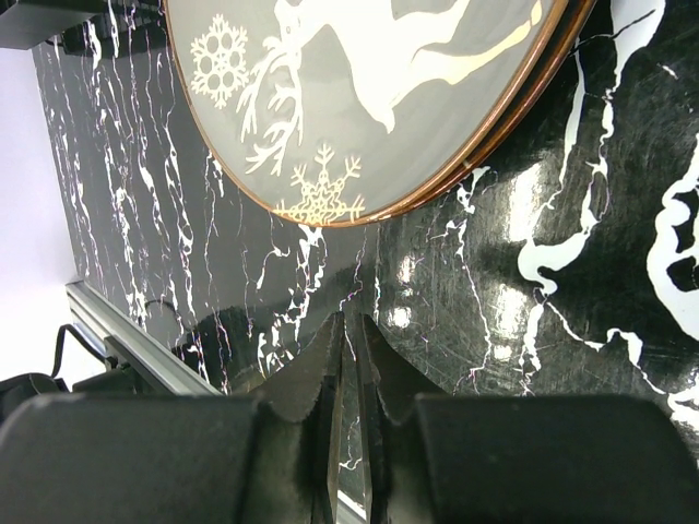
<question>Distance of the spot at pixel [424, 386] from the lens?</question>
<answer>8.5 cm.</answer>
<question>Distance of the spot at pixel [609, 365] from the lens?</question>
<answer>14.2 cm.</answer>
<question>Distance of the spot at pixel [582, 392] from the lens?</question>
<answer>15.1 cm.</answer>
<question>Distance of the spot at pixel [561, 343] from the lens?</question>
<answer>15.2 cm.</answer>
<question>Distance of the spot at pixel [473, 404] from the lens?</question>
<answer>3.9 cm.</answer>
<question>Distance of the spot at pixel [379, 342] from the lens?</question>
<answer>11.4 cm.</answer>
